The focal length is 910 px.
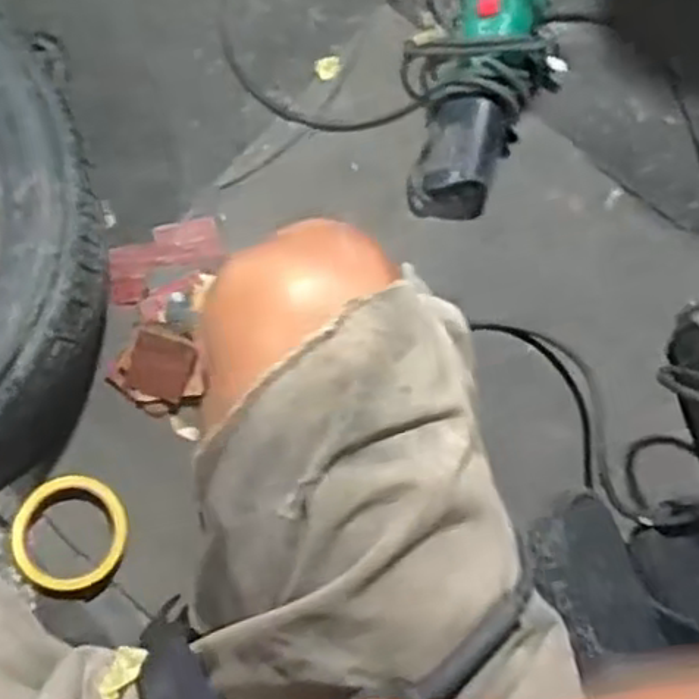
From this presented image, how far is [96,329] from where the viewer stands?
0.80 meters

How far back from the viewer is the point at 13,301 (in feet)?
2.16

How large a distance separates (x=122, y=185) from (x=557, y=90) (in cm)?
44.3

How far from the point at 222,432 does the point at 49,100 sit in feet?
1.42

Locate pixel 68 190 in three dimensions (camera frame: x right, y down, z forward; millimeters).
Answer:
(-223, -124, 698)

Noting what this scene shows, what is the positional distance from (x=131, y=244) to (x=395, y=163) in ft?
0.89

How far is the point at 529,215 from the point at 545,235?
0.083 feet

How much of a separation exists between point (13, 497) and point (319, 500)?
0.50 meters

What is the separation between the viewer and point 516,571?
0.42 m

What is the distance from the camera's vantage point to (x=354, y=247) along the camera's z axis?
411 mm

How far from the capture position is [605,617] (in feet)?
2.62

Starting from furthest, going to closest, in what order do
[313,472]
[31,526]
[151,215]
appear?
[151,215]
[31,526]
[313,472]

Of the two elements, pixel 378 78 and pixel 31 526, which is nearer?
pixel 31 526

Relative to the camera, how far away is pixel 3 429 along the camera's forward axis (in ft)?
2.21

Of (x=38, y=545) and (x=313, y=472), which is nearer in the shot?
(x=313, y=472)

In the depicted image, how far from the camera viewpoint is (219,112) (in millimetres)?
914

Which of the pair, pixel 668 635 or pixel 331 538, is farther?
pixel 668 635

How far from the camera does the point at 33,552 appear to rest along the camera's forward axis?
75.2cm

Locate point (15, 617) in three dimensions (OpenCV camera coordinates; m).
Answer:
(-0.191, 0.153, 0.495)

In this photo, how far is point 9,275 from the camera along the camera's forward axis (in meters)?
0.67

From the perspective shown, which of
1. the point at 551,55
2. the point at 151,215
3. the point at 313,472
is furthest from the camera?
the point at 551,55

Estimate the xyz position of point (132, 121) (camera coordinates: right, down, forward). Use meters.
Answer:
(-0.219, -0.226, 0.895)

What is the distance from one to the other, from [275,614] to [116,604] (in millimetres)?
413
